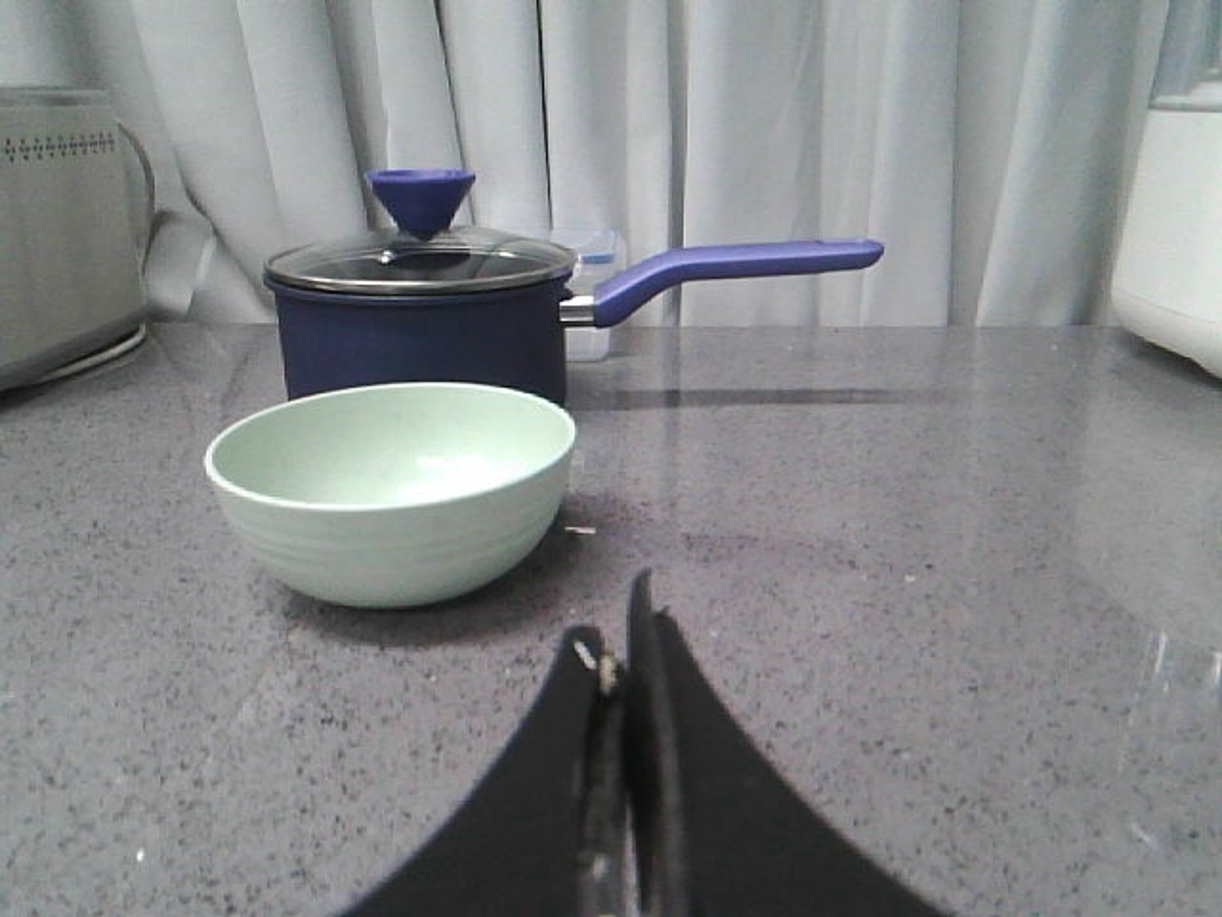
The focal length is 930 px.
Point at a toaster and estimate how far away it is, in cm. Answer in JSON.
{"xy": [69, 249], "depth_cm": 63.1}
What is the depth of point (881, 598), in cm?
33.5
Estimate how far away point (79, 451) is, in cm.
51.8
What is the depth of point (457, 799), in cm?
24.5
